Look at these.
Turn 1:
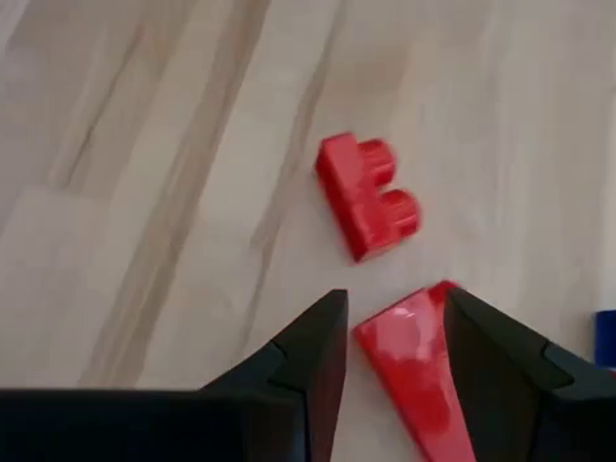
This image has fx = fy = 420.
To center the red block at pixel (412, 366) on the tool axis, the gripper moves 14 mm right and 69 mm down.
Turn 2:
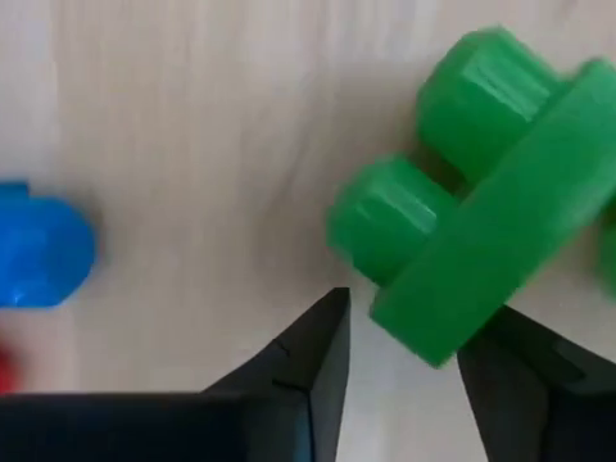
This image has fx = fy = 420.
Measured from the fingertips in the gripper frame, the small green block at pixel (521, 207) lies 18 mm right, 35 mm up and 27 mm back.
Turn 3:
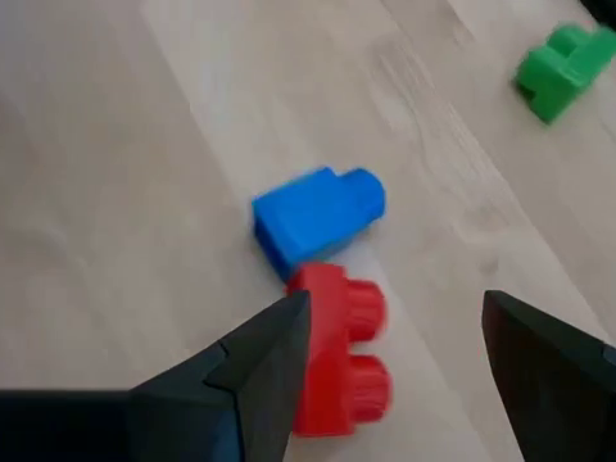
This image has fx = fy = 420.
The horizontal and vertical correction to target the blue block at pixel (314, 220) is 29 mm left and 0 mm up.
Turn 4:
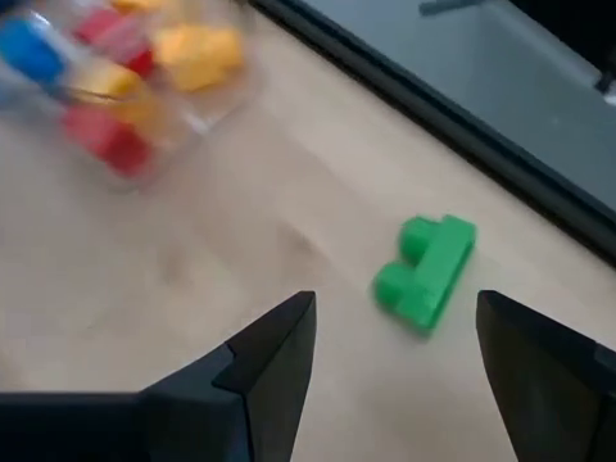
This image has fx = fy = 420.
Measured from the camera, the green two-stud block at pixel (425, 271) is 225 mm away.
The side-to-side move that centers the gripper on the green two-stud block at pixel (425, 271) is 25 mm right.
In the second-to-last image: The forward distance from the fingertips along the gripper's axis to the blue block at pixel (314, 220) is 67 mm.
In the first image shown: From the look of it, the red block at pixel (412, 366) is 190 mm from the camera.
